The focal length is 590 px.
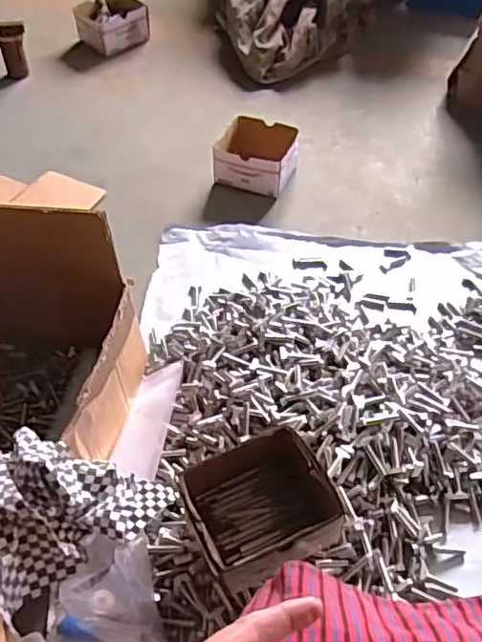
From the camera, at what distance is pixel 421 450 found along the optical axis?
80.4 centimetres

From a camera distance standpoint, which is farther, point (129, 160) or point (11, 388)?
point (129, 160)

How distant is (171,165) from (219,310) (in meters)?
0.472

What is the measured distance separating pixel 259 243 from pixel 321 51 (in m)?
0.790

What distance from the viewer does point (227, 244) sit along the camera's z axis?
1177 mm

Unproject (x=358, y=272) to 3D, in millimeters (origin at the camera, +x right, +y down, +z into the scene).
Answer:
(222, -90, 1130)

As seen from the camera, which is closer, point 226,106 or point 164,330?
point 164,330

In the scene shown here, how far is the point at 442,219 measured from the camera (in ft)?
4.125

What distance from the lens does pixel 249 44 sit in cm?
160.4

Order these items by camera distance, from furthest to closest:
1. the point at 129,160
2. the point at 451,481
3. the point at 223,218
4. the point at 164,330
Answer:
the point at 129,160
the point at 223,218
the point at 164,330
the point at 451,481

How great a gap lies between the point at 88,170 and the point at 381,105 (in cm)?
73.8

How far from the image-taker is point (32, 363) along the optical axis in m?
0.910

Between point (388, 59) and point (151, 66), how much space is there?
703mm

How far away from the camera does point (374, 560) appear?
2.312ft

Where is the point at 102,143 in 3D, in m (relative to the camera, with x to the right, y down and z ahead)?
(-0.327, -0.417, 1.441)

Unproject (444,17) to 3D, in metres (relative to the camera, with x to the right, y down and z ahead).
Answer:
(0.614, -0.911, 1.863)

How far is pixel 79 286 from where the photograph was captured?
84.9 cm

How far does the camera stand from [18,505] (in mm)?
586

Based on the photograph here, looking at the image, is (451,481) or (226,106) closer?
(451,481)

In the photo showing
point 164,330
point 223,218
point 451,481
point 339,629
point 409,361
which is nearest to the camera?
point 339,629

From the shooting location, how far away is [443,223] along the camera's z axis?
1.246 metres

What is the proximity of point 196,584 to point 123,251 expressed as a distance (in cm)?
68.2

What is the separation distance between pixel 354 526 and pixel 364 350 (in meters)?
0.304
